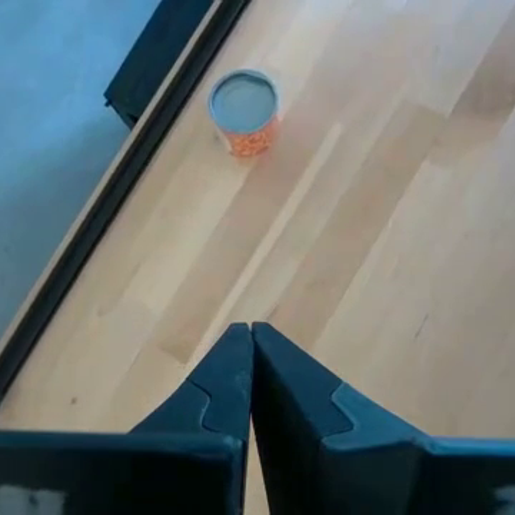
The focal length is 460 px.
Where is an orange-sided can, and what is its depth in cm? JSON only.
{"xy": [242, 112], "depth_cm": 43.1}
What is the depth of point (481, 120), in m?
0.444
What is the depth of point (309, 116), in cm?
47.4
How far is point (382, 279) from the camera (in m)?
0.439
